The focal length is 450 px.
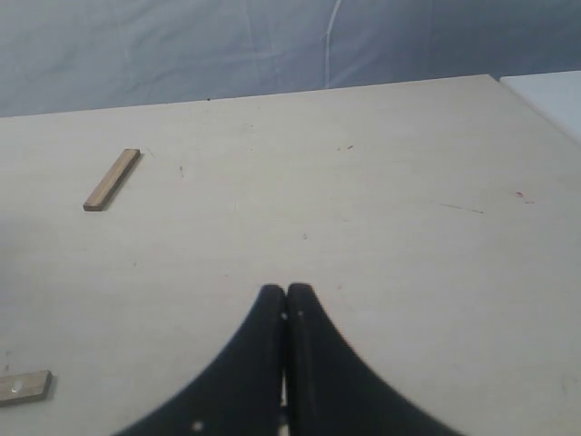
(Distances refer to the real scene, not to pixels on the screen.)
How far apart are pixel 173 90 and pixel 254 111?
23.9cm

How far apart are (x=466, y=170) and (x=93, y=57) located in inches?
24.37

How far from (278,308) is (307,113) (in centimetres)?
52.7

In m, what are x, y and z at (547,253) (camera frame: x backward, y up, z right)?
(-0.374, -0.044, 0.214)

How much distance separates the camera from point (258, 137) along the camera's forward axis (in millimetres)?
562

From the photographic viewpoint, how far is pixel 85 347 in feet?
1.061

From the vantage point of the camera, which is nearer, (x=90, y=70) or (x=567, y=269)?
(x=567, y=269)

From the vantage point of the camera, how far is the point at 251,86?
31.18 inches

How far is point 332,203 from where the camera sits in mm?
443

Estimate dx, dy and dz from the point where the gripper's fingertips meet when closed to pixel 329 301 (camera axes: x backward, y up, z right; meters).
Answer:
(-0.225, -0.046, 0.032)

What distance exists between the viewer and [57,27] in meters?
0.722

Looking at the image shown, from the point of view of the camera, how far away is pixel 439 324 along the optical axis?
323 millimetres

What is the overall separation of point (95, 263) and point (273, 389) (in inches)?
14.26

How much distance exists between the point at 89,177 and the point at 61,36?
0.358 meters

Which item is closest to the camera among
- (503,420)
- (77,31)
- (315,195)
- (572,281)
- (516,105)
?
(503,420)

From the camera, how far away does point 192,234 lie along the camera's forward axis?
1.367ft

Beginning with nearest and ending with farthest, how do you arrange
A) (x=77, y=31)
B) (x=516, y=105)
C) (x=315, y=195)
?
(x=315, y=195)
(x=516, y=105)
(x=77, y=31)

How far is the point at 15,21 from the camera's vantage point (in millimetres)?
711

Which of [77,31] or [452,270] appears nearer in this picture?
[452,270]

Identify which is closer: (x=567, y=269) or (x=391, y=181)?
(x=567, y=269)

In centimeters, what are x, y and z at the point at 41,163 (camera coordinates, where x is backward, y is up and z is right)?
(-53.7, 4.4, -29.5)

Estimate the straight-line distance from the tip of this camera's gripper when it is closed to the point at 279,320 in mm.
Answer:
27

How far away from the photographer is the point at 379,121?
1.899 ft

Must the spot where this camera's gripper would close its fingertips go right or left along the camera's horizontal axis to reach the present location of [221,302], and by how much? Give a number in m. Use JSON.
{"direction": "left", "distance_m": 0.053}

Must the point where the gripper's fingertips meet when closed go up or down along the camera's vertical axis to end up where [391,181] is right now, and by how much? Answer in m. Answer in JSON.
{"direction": "up", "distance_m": 0.052}

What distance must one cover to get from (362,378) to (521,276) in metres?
0.330

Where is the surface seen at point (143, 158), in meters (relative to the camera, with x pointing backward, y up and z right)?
(-0.534, 0.050, -0.173)
